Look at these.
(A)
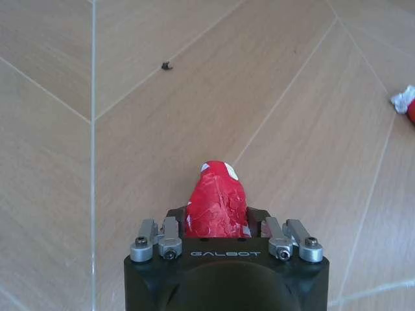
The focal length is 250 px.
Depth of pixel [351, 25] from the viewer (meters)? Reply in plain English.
Looks like 0.418 meters.

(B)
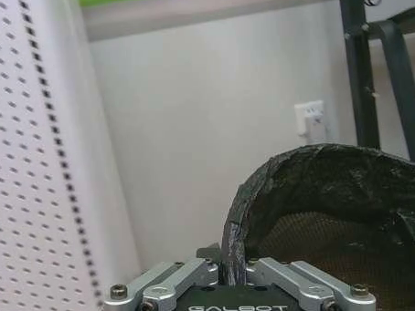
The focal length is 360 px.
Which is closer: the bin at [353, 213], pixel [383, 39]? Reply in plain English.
That would be the bin at [353, 213].

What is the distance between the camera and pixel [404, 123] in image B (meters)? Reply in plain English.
Roughly 0.720 meters.

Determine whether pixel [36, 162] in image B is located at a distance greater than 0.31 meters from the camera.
yes

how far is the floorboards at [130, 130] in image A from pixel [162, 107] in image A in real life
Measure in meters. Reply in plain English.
About 0.044 meters.

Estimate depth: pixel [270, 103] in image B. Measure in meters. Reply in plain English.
Estimated at 0.974 meters.

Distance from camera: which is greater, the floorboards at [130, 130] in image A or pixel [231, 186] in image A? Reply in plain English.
The floorboards at [130, 130] in image A.

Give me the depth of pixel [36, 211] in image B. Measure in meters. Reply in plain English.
About 0.413 meters from the camera.

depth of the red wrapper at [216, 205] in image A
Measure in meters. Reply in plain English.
The camera is 0.178 meters from the red wrapper at [216, 205] in image A.

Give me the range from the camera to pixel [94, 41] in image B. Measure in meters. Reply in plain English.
Estimated at 0.896 meters.

